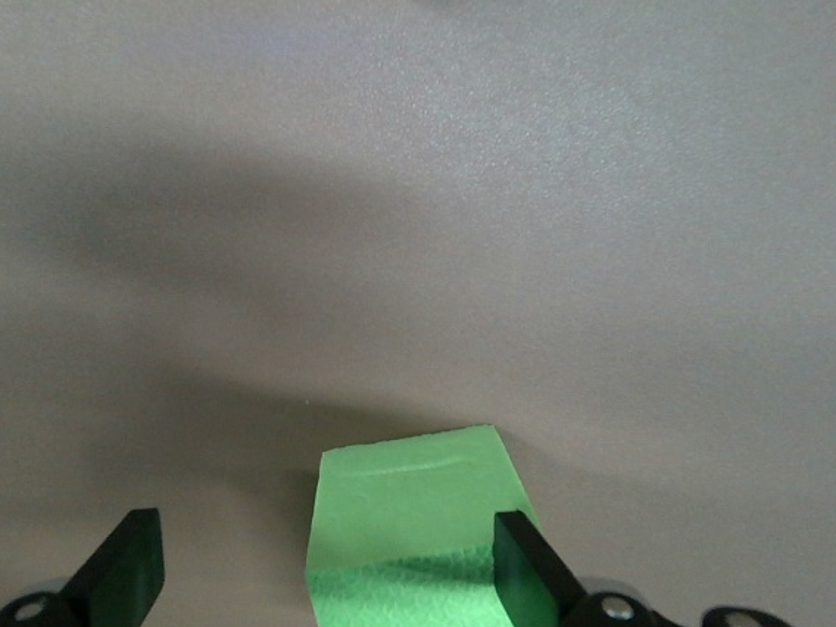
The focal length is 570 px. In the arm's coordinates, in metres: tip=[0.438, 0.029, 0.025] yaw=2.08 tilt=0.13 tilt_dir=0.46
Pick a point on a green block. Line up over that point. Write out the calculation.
Green block: at (399, 561)
Spot straight below the gripper: (331, 514)
Gap right in the image ≈ 0.018 m
Gap up in the image ≈ 0.006 m (measured parallel to the ground, though from here the point appears below the landing spot)
Image right, in the arm's axes = (cos(yaw), sin(yaw)) = (cos(2.08), sin(2.08)) = (-0.487, 0.873)
Image up, in the arm's axes = (-sin(yaw), cos(yaw)) = (-0.873, -0.487)
Move = gap right × image right + gap up × image up = 0.018 × (-0.487, 0.873) + 0.006 × (-0.873, -0.487) = (-0.014, 0.013) m
Target = tip + move = (0.438, 0.029) + (-0.014, 0.013) = (0.424, 0.042) m
Length of the move = √((-0.014)² + 0.013²) = 0.019 m
Lined up already (within 0.02 m)? 0.019 < 0.02, so yes
